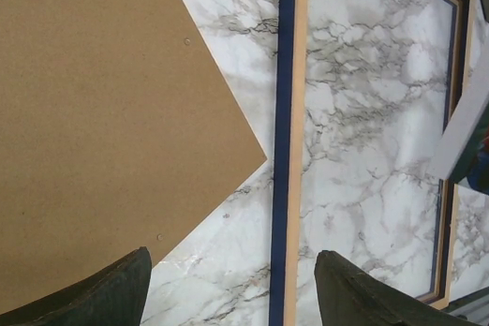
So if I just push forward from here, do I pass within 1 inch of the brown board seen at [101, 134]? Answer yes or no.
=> no
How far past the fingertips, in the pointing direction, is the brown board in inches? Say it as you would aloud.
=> four inches
